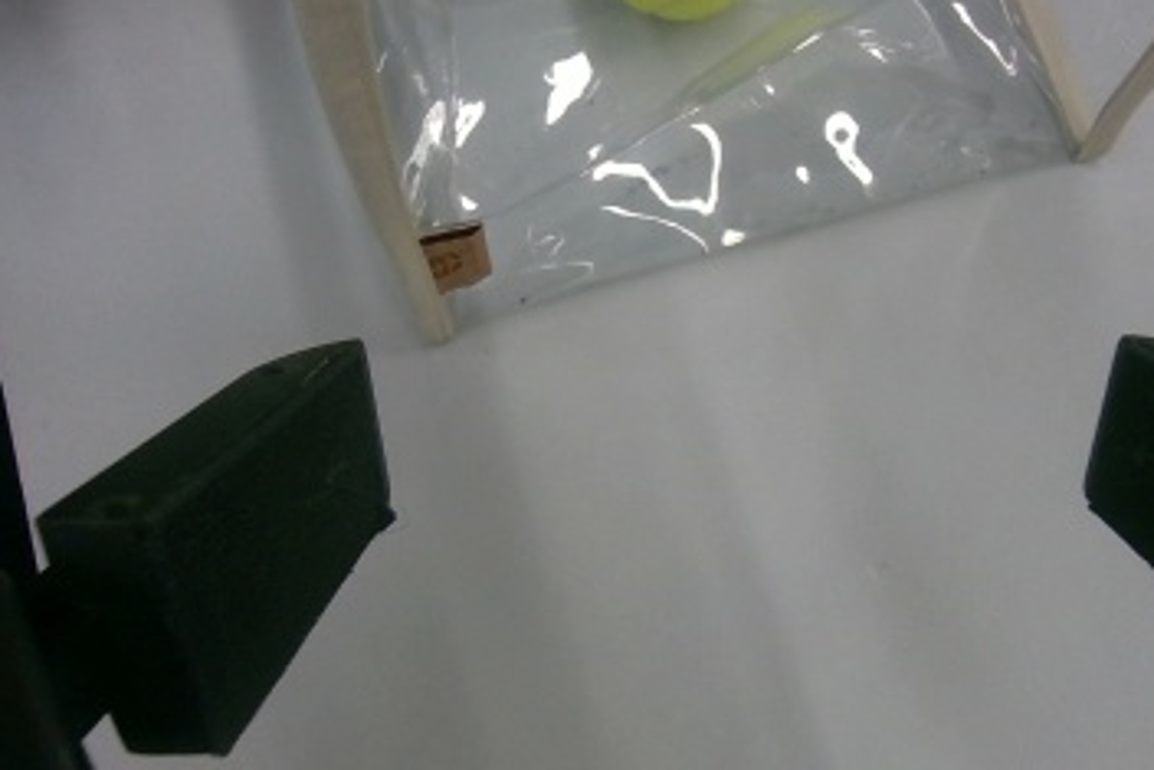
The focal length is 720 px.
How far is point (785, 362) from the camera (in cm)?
24.5
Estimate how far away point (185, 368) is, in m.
0.239
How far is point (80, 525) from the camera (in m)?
0.053
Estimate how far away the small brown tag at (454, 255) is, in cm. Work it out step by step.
Real span ≈ 1.6 cm
Opposite edges: (430, 264), (486, 245)
Span in the image = √((486 − 430)² + (264 − 245)²) = 59 px
Depth = focal length × real span / span in the image = 720 × 1.6 / 59 = 19.5 cm
